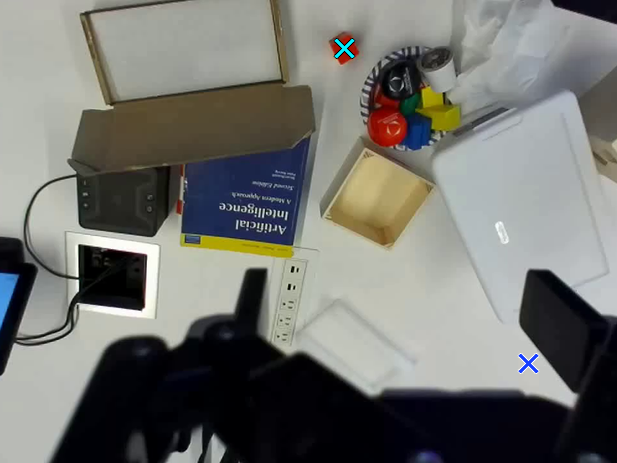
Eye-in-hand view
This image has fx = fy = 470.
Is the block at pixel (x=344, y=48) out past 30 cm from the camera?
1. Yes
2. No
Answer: 1.
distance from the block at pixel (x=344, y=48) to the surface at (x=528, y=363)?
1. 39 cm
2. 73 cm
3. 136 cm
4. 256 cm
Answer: 2.
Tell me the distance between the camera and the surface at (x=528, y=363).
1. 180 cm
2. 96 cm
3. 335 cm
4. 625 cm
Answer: 2.
